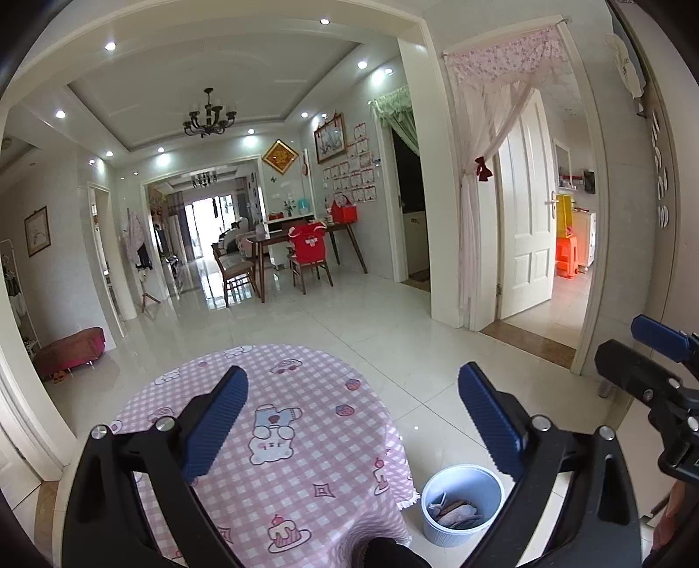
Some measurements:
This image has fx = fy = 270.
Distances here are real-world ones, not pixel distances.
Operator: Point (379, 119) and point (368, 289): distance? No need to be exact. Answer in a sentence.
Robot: Point (368, 289) lies at a distance from point (379, 119) of about 191 centimeters.
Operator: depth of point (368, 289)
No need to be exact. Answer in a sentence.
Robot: The picture puts point (368, 289) at a depth of 302 centimeters.
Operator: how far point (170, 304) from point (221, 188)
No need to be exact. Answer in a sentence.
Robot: The Euclidean distance from point (170, 304) to point (221, 188) measures 262 centimeters.
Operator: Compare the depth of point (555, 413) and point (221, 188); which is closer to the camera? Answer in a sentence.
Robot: Between point (555, 413) and point (221, 188), the lens is nearest to point (555, 413).
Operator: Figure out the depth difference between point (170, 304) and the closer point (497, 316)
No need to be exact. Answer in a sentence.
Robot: The difference in camera distance, point (170, 304) minus point (497, 316), is 155 centimeters.
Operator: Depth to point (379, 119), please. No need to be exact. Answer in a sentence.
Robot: The estimated depth of point (379, 119) from the camera is 244 centimeters.
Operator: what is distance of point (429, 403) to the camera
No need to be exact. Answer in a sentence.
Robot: The camera sees point (429, 403) at a depth of 127 centimeters.
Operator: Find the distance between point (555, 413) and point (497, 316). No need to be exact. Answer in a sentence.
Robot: Between point (555, 413) and point (497, 316), the distance is 107 centimeters.
